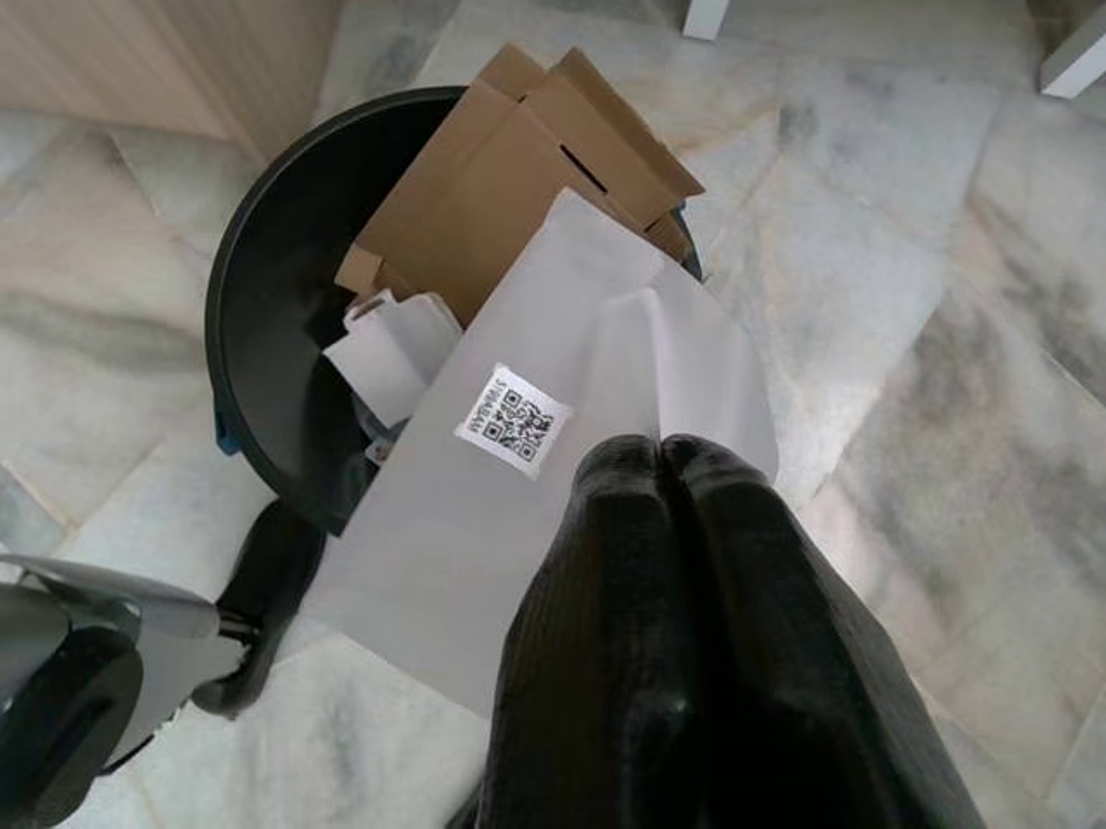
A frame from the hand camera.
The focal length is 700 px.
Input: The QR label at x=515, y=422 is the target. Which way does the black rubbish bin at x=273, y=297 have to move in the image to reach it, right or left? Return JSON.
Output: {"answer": "right"}
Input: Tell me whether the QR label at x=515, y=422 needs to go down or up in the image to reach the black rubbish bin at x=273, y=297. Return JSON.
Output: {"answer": "up"}
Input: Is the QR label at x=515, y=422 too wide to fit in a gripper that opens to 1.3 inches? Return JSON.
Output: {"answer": false}
